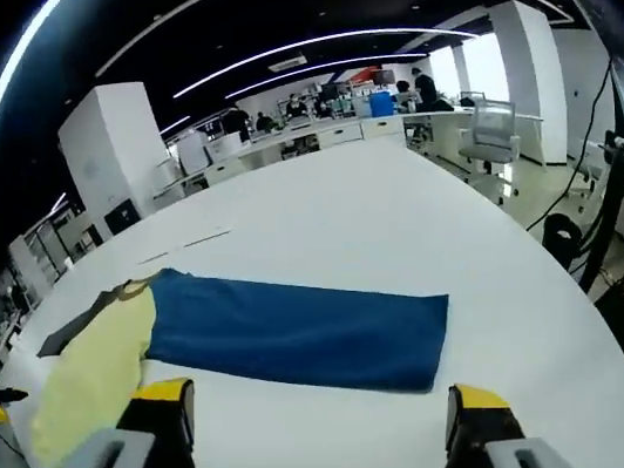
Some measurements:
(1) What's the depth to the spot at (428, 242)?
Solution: 27.3 centimeters from the camera.
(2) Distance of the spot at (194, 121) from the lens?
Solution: The camera is 522.8 centimeters from the spot at (194, 121).
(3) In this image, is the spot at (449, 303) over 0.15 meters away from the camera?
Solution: Yes.
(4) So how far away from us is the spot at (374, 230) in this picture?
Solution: That's 32.9 centimeters.
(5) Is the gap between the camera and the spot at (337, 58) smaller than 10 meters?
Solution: Yes.
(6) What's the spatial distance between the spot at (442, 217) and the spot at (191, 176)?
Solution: About 247.9 centimeters apart.
